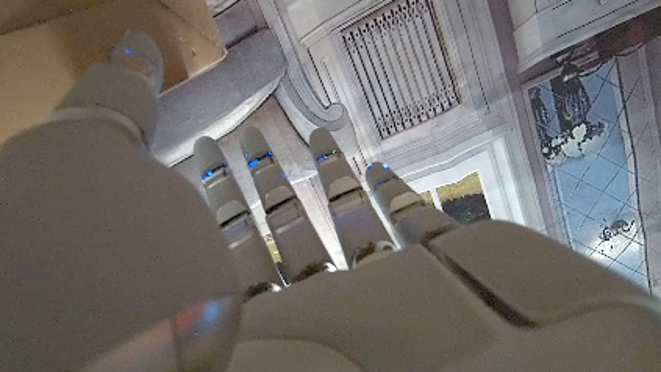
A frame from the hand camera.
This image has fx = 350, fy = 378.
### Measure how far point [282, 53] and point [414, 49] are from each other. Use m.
0.217 m

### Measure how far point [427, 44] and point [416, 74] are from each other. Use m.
0.044 m

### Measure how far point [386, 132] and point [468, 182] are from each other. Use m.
0.173 m

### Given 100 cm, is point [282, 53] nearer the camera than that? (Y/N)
Y

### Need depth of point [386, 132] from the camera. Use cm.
64.7 cm

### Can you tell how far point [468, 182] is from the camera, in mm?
687 mm

